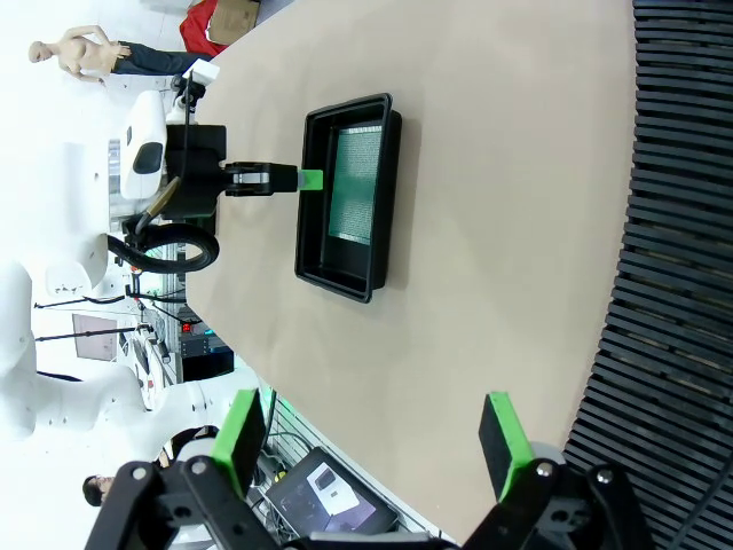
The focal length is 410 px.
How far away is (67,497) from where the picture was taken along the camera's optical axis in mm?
2543

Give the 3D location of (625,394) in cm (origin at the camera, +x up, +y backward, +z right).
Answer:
(-6.4, -20.2, 15.3)

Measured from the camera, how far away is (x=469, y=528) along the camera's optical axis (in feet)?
1.06

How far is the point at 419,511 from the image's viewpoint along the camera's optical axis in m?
0.37

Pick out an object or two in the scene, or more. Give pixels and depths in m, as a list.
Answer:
- board (354,183): 0.420 m

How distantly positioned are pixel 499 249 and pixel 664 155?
142 millimetres

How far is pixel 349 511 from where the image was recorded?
63.6cm

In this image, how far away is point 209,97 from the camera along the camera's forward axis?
792 mm

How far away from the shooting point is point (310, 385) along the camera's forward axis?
1.692ft

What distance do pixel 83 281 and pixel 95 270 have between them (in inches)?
0.66

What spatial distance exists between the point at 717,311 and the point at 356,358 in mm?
346

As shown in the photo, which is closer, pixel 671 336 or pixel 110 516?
pixel 110 516

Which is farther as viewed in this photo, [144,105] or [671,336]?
[144,105]

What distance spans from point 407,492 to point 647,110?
1.291 ft

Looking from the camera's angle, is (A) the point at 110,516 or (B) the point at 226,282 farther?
(B) the point at 226,282

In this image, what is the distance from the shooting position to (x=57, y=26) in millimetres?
2117

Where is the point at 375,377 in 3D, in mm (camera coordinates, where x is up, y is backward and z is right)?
(-94, -415, 9)

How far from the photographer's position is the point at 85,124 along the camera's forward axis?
2.59m
